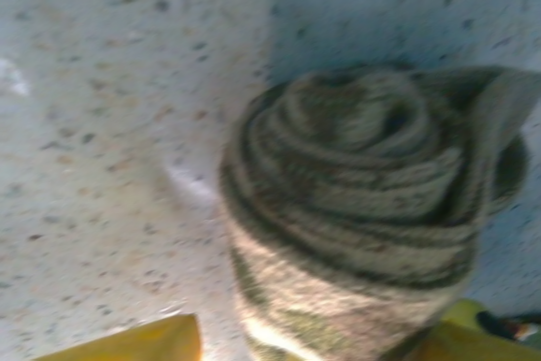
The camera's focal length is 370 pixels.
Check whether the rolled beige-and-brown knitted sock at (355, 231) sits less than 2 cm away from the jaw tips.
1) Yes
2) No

2

